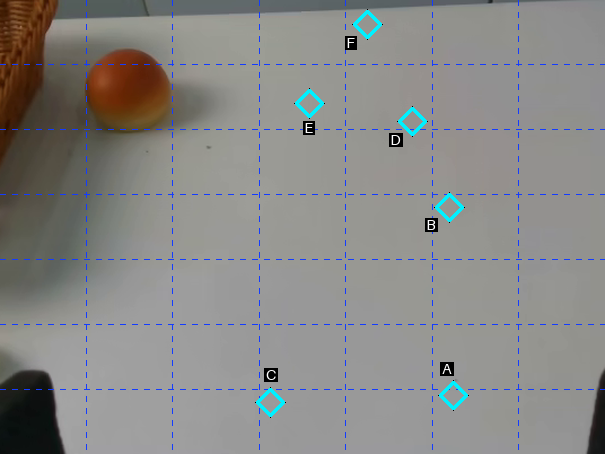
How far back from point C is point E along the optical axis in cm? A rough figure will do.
16
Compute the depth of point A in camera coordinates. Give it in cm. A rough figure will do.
35
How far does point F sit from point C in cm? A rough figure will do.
41
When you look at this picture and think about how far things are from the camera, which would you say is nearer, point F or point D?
point D
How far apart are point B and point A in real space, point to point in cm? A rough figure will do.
14
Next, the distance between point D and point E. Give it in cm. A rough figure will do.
9
